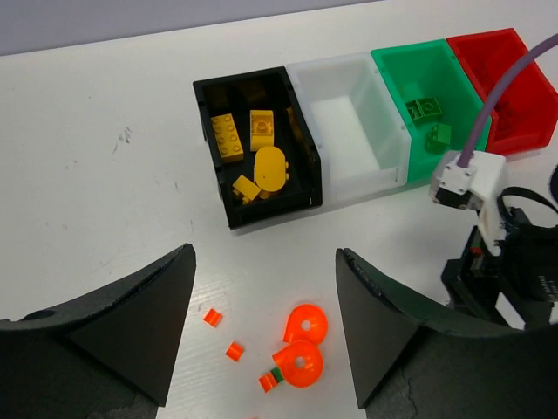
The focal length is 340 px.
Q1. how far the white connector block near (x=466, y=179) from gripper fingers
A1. About 0.172 m

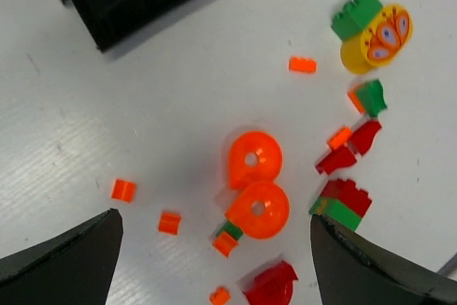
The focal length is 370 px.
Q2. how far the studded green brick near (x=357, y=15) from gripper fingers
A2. About 0.255 m

